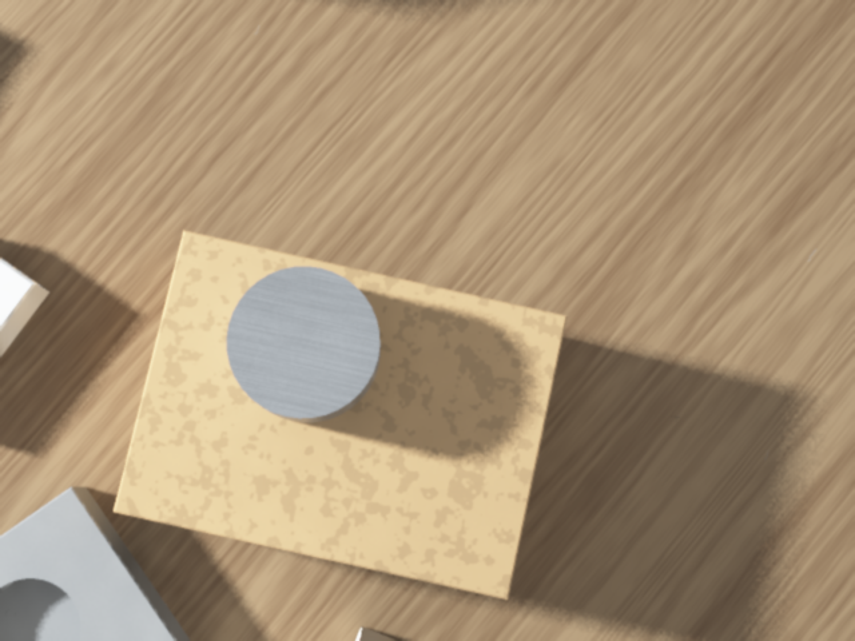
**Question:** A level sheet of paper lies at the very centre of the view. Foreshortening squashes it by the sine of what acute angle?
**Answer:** 83 deg

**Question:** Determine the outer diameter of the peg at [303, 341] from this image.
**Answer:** 4 centimetres

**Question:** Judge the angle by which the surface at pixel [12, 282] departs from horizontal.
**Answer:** 1 deg

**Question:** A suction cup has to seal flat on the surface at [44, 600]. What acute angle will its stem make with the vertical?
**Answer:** 0 deg

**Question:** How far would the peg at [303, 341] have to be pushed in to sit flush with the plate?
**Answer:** 2 centimetres

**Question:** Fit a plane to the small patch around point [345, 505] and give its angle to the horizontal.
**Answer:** 0 deg

